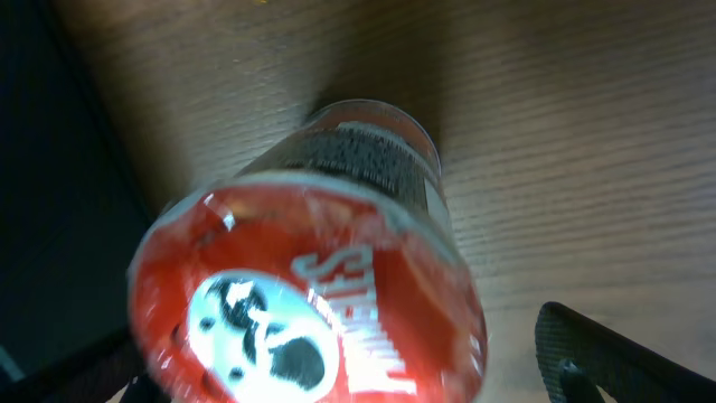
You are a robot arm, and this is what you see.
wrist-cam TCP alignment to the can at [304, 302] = Left: 0.8 centimetres and up: 3.0 centimetres
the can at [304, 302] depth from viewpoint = 6.1 centimetres
